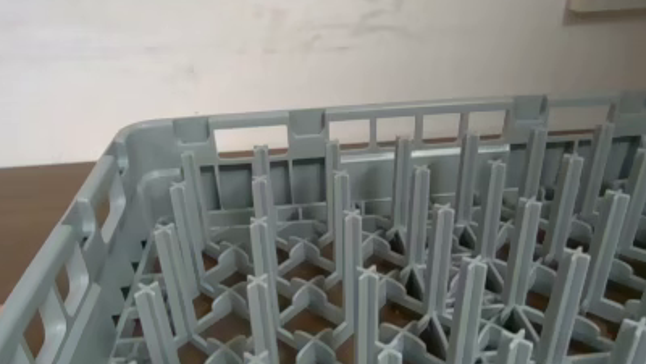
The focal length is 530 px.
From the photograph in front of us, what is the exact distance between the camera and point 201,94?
600 millimetres

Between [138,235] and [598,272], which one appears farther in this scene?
[138,235]

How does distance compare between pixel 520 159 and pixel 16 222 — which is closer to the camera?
pixel 520 159

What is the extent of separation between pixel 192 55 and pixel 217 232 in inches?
9.16

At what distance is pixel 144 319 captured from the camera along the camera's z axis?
0.835ft

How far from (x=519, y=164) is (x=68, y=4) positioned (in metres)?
0.469

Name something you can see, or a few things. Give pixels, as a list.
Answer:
- rack [454,290]

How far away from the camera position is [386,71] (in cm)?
61.5

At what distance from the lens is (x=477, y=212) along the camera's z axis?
44.5 cm

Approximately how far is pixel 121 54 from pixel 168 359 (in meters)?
0.404

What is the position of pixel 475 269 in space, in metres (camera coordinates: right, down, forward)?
(0.077, 0.044, 0.263)

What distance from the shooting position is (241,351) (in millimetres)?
317

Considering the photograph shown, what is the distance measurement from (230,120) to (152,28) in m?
0.188

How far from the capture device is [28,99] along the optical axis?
22.78 inches

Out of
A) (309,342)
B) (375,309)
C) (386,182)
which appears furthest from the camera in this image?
(386,182)

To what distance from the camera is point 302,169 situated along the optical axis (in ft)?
1.504

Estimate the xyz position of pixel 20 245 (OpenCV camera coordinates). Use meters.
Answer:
(-0.269, 0.056, 0.458)

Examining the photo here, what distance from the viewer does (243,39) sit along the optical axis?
0.579 meters
